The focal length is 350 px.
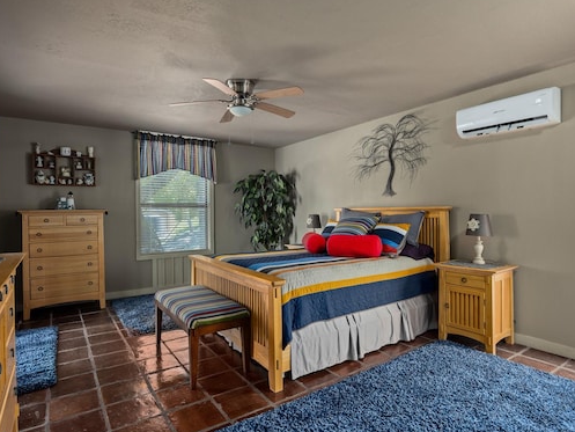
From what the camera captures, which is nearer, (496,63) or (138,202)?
(496,63)

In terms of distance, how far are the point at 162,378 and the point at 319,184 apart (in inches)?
141

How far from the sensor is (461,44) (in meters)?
2.48

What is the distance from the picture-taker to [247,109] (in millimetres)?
3109

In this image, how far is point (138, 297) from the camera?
4.94m

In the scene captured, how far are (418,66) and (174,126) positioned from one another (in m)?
3.18

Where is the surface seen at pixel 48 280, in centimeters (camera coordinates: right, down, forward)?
(-275, 74, 407)

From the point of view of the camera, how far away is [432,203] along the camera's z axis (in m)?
3.90

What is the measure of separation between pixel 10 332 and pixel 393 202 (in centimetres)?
377

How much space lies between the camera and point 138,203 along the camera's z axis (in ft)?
16.7

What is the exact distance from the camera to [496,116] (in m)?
3.14

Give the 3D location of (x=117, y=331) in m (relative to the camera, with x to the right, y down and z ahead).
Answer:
(-1.70, 1.16, 3.55)

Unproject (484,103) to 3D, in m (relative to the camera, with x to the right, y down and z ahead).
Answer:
(1.86, -1.06, 3.35)

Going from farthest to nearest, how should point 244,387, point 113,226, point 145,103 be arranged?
point 113,226 > point 145,103 > point 244,387

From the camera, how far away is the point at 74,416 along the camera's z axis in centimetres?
211

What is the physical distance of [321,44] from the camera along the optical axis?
2.44 metres

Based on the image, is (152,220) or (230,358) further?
(152,220)

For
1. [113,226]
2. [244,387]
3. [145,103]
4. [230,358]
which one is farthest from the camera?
[113,226]

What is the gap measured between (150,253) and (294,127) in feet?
9.03

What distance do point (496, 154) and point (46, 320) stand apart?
16.3 ft

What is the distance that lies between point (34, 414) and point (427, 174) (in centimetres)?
394

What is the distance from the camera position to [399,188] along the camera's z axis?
14.0 ft

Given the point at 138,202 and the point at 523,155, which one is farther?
the point at 138,202
